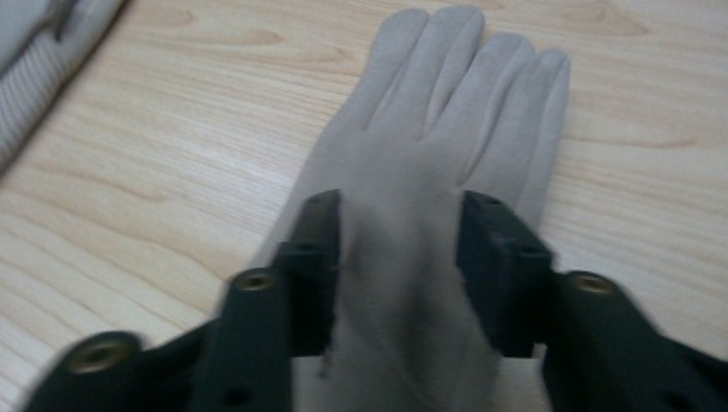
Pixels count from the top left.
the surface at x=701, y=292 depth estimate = 0.12 m
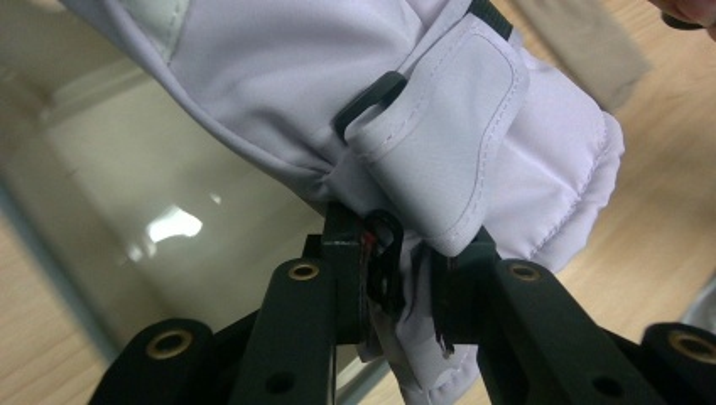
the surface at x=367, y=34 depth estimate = 0.08 m
